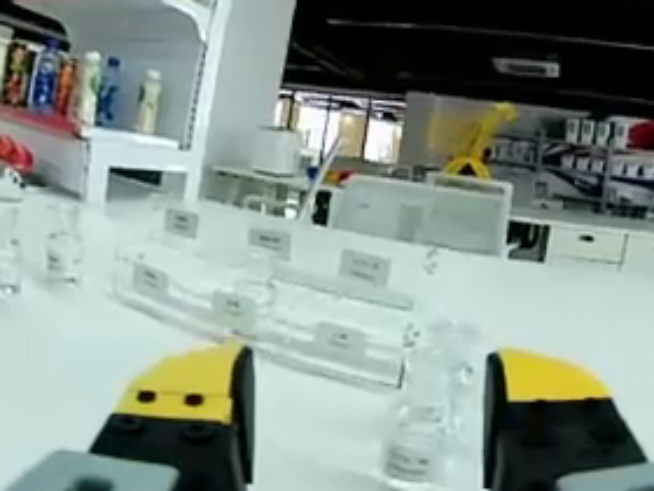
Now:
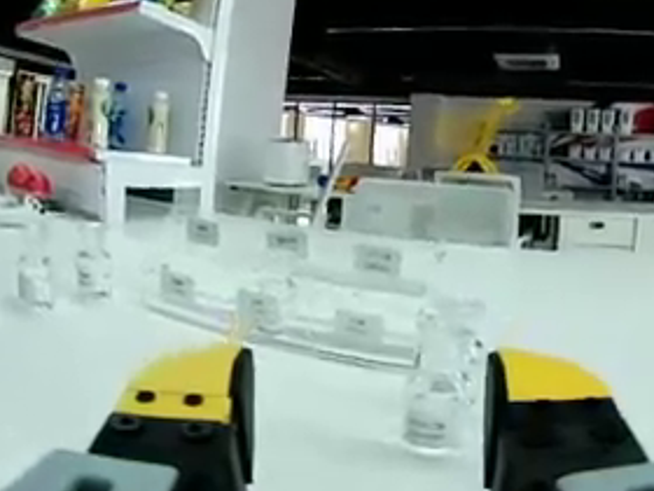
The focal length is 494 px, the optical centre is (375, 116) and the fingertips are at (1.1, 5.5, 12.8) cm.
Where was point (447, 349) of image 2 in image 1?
[434, 375]
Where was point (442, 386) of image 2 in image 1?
[427, 416]
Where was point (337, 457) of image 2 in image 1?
[316, 482]
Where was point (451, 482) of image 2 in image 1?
out of view
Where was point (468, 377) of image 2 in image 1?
[455, 407]
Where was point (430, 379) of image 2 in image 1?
[415, 409]
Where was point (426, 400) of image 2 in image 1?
[409, 432]
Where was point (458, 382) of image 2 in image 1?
[445, 412]
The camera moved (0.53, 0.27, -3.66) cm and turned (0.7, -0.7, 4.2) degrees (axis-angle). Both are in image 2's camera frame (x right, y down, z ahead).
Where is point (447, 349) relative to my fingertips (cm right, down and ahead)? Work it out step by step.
Match in image 1: (434, 375)
Lens distortion: too large to triangulate
Depth by eye ≈ 30.3 cm
Right of the camera ≈ 4.9 cm
Down from the camera ≈ 15.6 cm
Offset = (right, down, depth) − fingertips = (4.9, 15.6, 30.3) − (1.1, 5.5, 12.8) = (3.8, 10.1, 17.5) cm
Between the fingers? no
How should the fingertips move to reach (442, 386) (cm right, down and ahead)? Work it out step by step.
Match in image 1: (427, 416)
Lens distortion: too large to triangulate
Depth by eye ≈ 28.7 cm
Right of the camera ≈ 4.4 cm
Down from the camera ≈ 17.8 cm
Offset = (right, down, depth) − fingertips = (4.4, 17.8, 28.7) − (1.1, 5.5, 12.8) = (3.3, 12.3, 15.9) cm
Between the fingers? no
